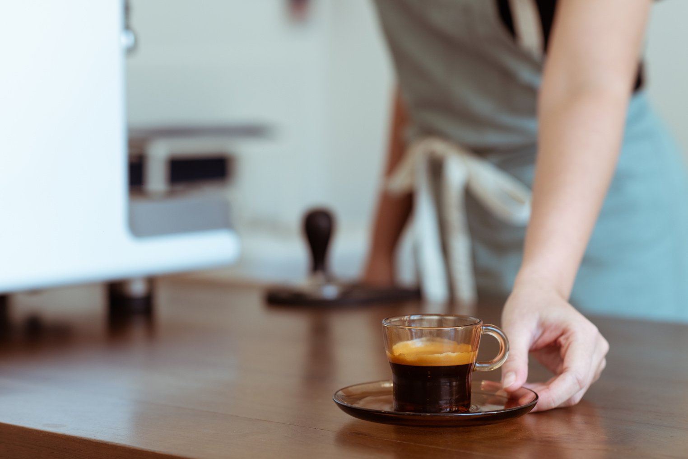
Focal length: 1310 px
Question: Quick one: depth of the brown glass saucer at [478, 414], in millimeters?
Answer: 815 millimeters.

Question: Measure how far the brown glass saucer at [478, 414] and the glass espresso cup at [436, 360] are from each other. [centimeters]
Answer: 4.2 centimeters.

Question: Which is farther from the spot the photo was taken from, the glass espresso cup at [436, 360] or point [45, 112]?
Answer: Point [45, 112].

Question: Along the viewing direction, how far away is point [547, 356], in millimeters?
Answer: 921 millimeters.

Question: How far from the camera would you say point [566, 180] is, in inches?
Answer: 38.6 inches.

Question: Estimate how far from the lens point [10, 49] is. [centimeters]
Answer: 102.4 centimeters.

